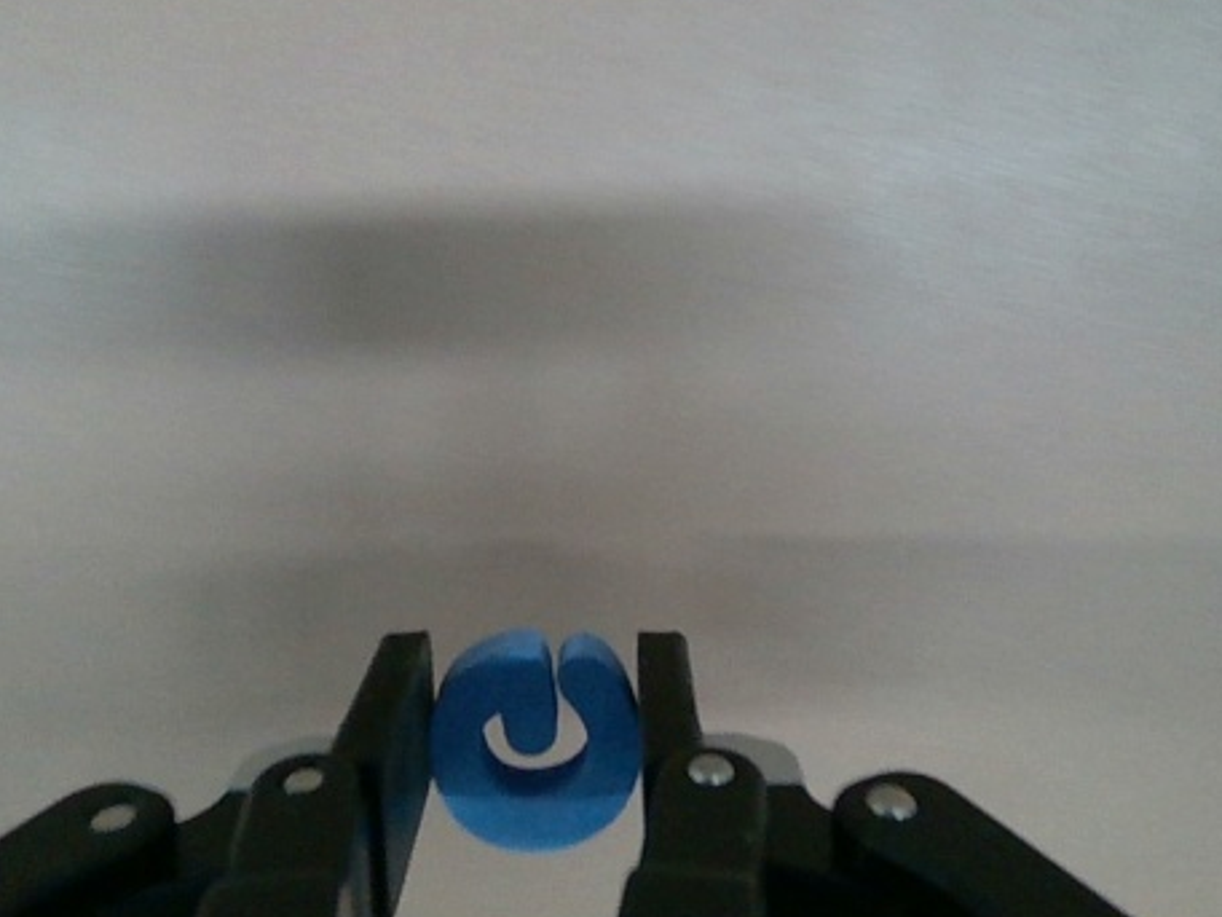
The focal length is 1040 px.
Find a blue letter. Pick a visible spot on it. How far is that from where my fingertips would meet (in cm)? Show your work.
Where the fingertips would meet: pixel (532, 685), depth ≈ 16.4 cm
Blue letter: pixel (521, 803), depth ≈ 14.0 cm
Forward = object depth - fingertip depth = 14.0 - 16.4 = -2.4 cm
Right of the fingertips ≈ 0.0 cm
Down from the fingertips ≈ 0.7 cm
Total distance = √(forward² + right² + down²) = √((-2.4)² + 0.0² + 0.7²) = 2.5 cm
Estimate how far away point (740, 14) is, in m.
0.200
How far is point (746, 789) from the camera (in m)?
0.113
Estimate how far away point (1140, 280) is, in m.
0.198
